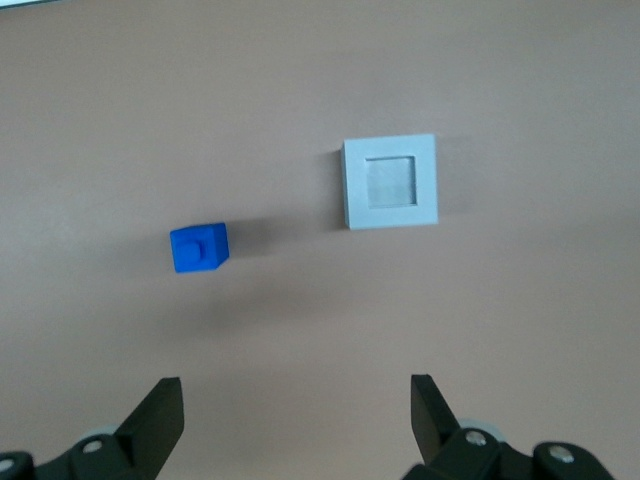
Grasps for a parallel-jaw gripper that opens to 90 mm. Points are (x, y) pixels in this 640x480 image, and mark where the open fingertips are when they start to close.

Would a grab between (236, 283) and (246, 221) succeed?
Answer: No

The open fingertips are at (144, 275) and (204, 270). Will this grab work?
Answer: No

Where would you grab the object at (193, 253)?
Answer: [[196, 279], [201, 216]]

